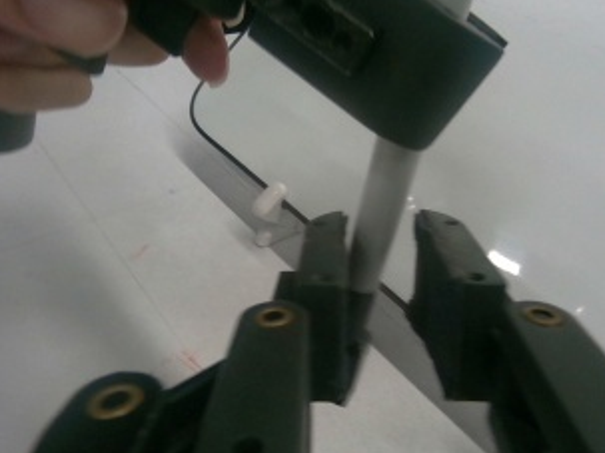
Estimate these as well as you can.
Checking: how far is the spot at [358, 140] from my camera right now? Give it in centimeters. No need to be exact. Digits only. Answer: 24
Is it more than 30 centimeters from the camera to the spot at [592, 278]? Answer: No.
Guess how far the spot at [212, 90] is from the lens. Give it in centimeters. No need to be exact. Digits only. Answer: 31
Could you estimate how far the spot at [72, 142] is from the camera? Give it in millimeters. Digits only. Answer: 331
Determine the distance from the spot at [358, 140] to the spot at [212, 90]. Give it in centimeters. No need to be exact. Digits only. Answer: 13
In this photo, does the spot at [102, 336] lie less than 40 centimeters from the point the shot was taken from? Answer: Yes.
